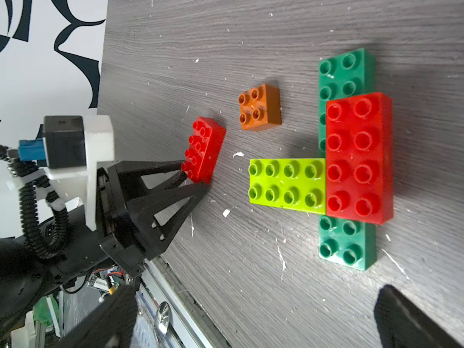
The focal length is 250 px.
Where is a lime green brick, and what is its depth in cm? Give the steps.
Location: (285, 184)
Edges: (287, 159), (287, 208)
Span in the image = 208 - 159 = 49 px
Physical span ≈ 3.1 cm
Distance from the camera = focal length × physical span / span in the image = 250 × 3.1 / 49 = 15.8 cm
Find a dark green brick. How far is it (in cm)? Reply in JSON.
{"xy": [346, 241], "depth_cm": 16.1}
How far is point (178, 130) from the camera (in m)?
0.355
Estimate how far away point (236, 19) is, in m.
0.274
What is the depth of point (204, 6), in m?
0.317
